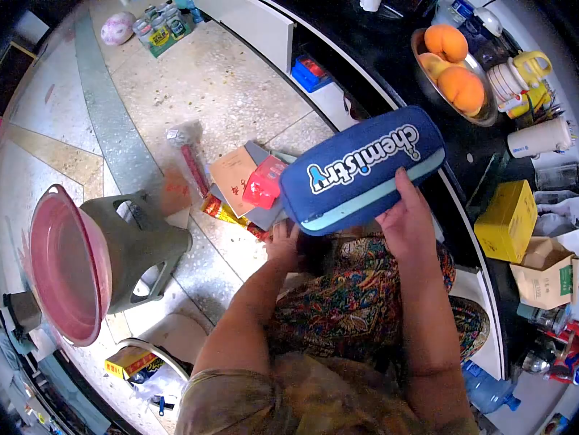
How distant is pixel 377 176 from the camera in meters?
0.247

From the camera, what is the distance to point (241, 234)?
69.2cm

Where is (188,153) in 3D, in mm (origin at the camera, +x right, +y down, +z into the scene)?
(-326, -210, 649)

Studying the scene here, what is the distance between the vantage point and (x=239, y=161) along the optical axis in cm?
63.8

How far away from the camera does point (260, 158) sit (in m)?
0.643

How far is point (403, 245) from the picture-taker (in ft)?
0.805

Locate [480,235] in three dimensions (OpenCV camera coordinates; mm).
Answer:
(364, 30, 308)

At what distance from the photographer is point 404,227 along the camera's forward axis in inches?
9.44

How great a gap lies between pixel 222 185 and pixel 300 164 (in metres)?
0.419

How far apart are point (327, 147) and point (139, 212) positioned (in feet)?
2.353

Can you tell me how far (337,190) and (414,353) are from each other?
25.1 centimetres

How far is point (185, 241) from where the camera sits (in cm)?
67.9

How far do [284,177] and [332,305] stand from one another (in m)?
0.199

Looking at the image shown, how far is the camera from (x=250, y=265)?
2.292 ft

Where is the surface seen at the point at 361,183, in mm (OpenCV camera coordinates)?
(85, -40, 250)

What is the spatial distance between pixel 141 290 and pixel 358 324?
77.7cm

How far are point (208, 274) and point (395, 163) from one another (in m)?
0.654

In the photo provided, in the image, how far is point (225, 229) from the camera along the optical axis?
69.1 centimetres
